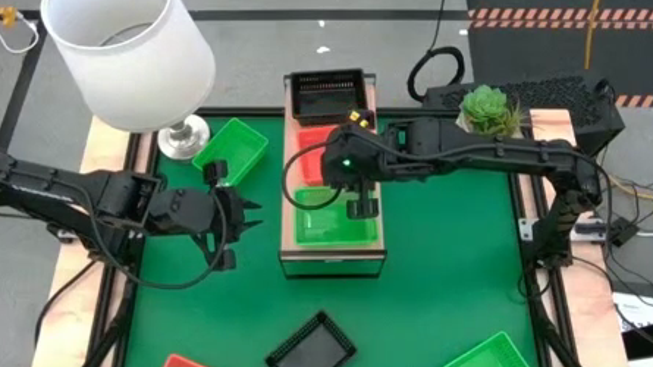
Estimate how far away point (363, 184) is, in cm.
78.1
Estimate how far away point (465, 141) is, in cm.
62.9
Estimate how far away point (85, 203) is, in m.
0.644
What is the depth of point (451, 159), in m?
0.613
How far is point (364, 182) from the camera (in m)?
0.782
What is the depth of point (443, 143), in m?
0.621
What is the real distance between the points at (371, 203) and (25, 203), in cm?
57.5
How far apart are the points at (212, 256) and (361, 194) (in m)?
0.267
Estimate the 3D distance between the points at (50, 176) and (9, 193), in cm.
14.8
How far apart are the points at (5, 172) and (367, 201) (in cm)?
53.8
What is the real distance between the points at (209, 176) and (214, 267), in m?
0.150
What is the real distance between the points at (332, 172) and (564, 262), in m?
0.527
